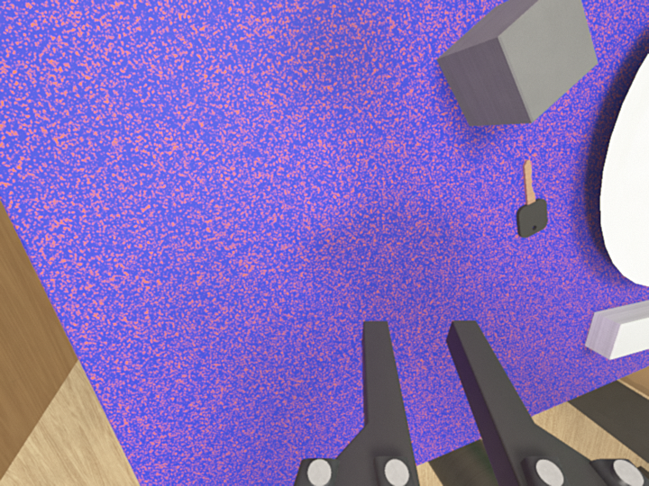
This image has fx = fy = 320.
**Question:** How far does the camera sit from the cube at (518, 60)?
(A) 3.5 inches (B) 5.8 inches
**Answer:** (B) 5.8 inches

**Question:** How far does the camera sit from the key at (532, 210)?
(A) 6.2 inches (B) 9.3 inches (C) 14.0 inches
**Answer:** (B) 9.3 inches

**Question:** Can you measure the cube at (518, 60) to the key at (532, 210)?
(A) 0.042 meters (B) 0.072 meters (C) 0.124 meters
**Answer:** (C) 0.124 meters

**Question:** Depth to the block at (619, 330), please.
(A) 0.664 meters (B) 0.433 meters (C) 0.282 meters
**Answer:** (C) 0.282 meters

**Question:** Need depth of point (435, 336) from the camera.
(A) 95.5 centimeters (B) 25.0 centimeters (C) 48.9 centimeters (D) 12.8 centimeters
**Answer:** (B) 25.0 centimeters

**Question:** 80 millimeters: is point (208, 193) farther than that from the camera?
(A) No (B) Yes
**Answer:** (B) Yes

